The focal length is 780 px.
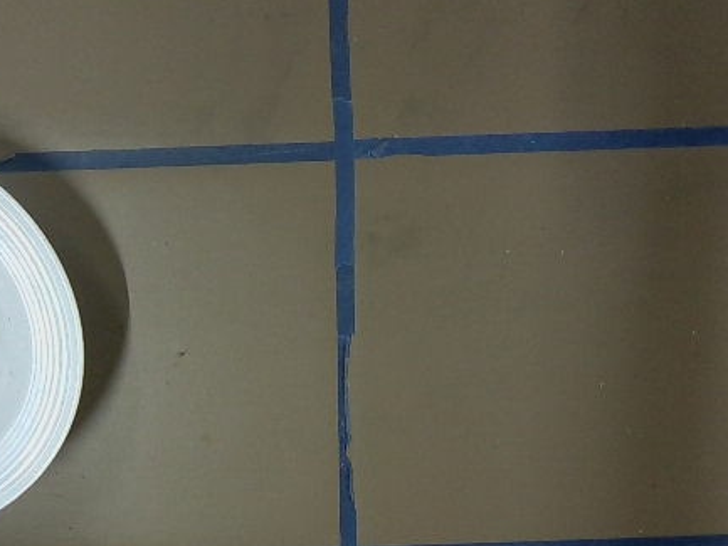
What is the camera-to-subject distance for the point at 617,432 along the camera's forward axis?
1.506ft

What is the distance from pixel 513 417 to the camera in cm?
45.2

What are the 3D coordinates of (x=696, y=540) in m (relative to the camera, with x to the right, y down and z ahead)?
(0.200, 0.161, 0.477)

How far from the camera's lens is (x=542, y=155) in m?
0.42

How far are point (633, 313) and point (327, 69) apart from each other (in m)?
0.21

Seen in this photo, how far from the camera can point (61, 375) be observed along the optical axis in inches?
15.65

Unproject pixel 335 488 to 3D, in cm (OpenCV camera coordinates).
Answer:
(-1.7, 12.7, 45.3)

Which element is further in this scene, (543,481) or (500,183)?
(543,481)

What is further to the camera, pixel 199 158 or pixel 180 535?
pixel 180 535

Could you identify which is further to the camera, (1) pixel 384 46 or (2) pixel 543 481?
(2) pixel 543 481

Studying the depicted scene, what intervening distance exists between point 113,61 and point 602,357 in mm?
311

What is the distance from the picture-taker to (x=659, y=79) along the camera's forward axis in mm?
420

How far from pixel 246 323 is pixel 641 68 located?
0.25 m

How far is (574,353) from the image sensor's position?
17.60 inches

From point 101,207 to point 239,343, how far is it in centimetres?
10.5

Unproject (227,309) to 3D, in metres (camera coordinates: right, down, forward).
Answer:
(-0.076, 0.021, 0.427)

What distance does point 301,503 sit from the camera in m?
0.45

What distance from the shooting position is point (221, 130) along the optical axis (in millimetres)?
407

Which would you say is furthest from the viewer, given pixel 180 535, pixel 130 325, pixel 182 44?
pixel 180 535

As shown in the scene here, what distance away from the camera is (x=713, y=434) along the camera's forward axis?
46.4 cm

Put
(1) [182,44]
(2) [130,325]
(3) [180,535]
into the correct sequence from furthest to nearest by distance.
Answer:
(3) [180,535], (2) [130,325], (1) [182,44]

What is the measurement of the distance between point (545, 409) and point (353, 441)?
4.39 inches

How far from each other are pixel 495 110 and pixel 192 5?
0.17 meters
